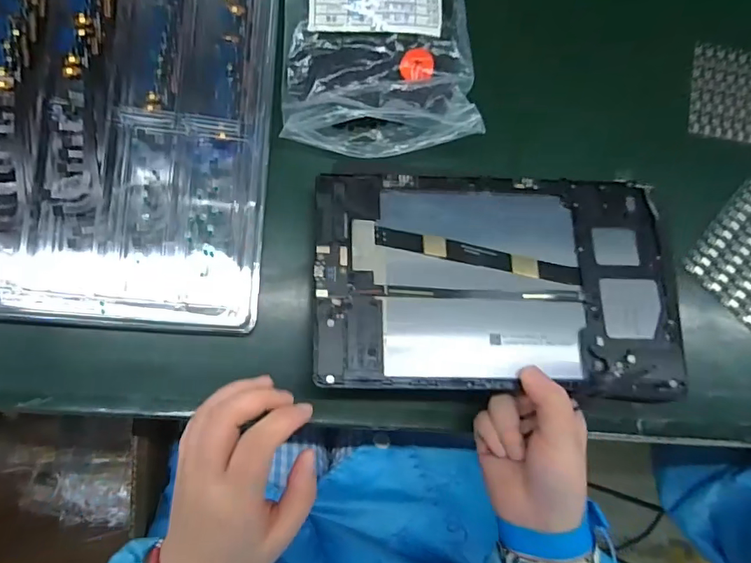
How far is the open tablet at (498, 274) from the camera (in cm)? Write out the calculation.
Edge pixels: (311, 280), (678, 294)
Real size ≈ 24.6 cm
Apparent size = √((678 - 311)² + (294 - 280)²) = 367 px
Focal length ≈ 460 px
Distance from the camera = focal length × real size / apparent size = 460 × 24.6 / 367 = 30.8 cm
